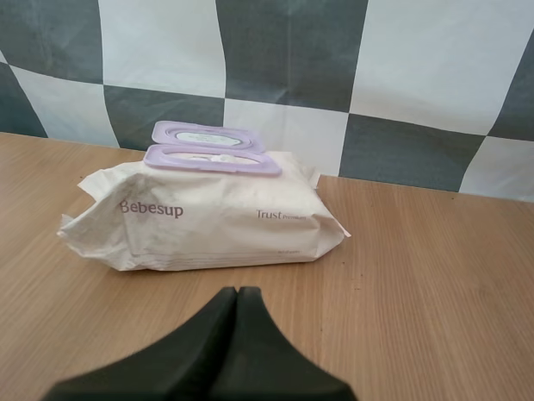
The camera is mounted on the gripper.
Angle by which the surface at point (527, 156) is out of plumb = 9 deg
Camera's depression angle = 34 deg
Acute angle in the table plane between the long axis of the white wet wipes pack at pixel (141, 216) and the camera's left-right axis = 8 deg
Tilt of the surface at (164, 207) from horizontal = 69 deg
